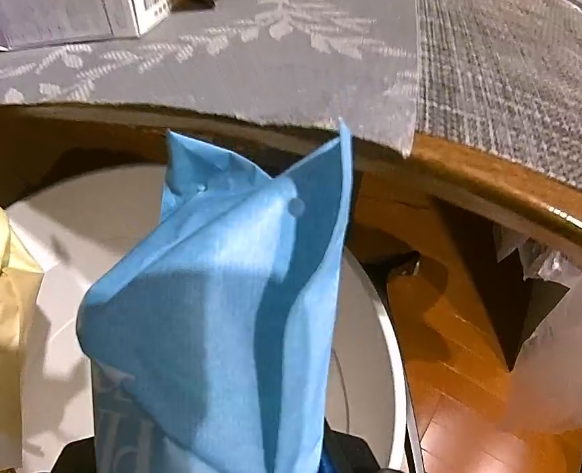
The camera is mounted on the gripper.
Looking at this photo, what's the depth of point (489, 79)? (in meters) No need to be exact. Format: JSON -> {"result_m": 0.14}
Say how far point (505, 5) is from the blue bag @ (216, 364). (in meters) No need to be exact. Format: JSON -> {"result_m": 0.28}
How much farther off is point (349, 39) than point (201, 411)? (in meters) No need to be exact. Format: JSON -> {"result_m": 0.08}
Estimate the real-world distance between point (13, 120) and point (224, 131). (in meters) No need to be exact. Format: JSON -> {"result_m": 0.08}
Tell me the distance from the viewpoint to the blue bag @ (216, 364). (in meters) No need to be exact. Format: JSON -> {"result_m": 0.07}
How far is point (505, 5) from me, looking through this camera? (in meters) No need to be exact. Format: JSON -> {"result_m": 0.21}
